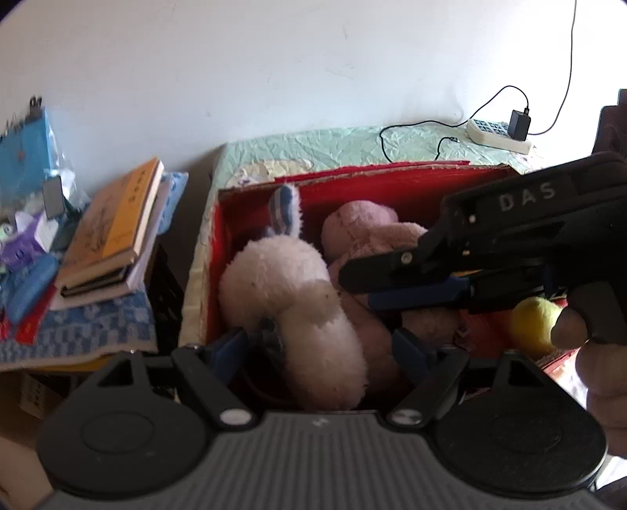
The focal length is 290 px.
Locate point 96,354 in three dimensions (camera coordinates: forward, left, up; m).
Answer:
(0.262, 0.274, -0.117)

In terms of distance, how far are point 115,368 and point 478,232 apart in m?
0.124

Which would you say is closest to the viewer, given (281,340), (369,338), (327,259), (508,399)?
(508,399)

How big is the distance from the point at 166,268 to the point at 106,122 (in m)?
0.369

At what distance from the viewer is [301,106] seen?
0.553 metres

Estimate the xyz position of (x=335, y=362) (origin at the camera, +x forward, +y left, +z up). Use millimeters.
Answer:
(130, -7, -48)

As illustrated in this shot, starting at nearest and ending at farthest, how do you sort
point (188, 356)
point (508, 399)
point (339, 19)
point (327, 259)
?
1. point (508, 399)
2. point (188, 356)
3. point (327, 259)
4. point (339, 19)

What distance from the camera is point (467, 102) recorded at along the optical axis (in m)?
0.582

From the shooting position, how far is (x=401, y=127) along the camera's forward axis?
599mm

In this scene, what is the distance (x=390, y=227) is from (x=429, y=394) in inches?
5.97

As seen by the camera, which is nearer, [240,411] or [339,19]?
[240,411]

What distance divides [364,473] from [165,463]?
0.039m

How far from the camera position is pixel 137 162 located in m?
0.553

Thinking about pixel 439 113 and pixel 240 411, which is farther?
pixel 439 113

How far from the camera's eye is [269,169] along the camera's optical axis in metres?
0.480

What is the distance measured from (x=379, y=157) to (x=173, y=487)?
0.536 m

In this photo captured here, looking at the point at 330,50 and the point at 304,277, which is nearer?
the point at 304,277

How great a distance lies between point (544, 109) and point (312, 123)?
2.345ft

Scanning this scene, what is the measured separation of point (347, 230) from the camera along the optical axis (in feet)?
0.718

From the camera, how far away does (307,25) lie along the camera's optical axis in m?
0.422

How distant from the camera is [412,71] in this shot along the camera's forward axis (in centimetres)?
52.0

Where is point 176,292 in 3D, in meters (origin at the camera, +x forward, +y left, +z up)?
(0.606, 0.330, -0.076)

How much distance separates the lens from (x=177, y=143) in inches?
21.67
